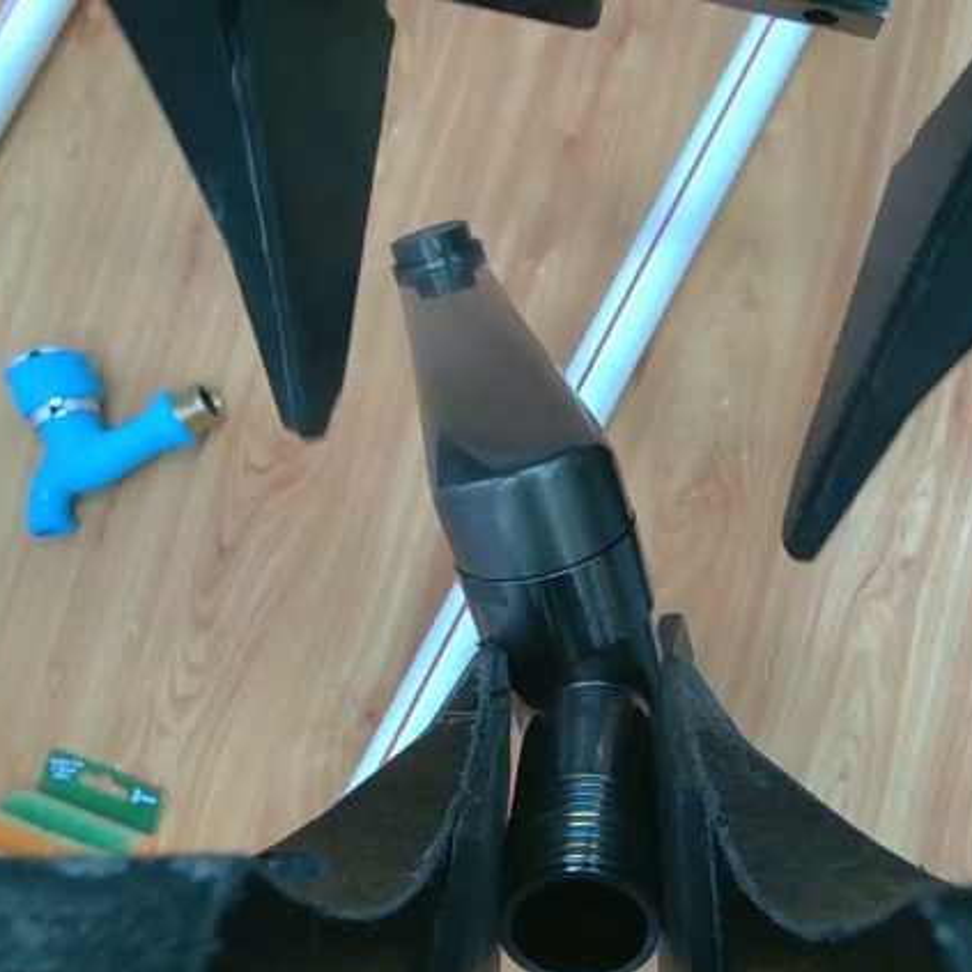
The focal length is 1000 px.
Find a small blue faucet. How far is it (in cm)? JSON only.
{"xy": [97, 449], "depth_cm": 46.3}
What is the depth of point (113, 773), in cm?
45.6
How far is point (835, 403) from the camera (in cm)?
15.7
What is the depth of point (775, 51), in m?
0.436
